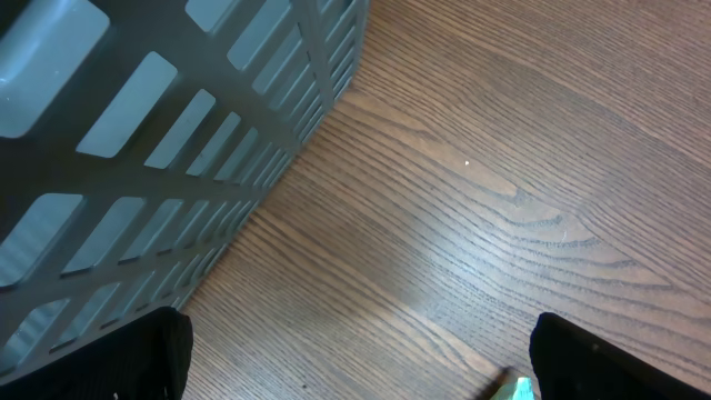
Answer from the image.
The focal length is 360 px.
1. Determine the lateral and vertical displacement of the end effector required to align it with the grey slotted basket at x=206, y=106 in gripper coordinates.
Left: 5.0 centimetres and up: 4.8 centimetres
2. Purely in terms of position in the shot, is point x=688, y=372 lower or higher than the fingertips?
Lower
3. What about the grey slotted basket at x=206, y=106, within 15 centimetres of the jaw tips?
Yes
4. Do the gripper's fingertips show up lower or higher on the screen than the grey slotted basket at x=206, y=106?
Lower
